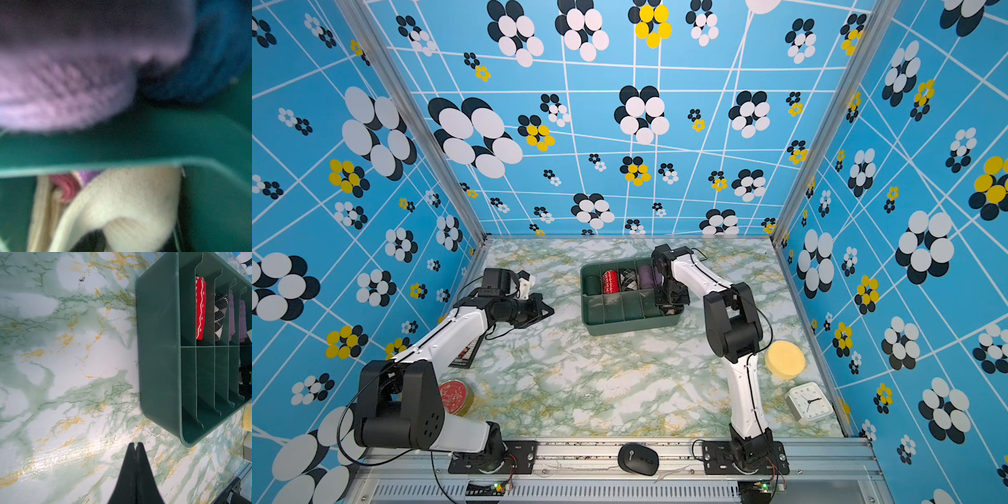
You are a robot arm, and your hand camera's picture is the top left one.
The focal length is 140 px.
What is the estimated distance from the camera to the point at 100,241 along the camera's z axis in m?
0.060

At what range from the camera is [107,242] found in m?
0.057

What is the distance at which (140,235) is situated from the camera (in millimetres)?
53

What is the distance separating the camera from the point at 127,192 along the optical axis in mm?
48
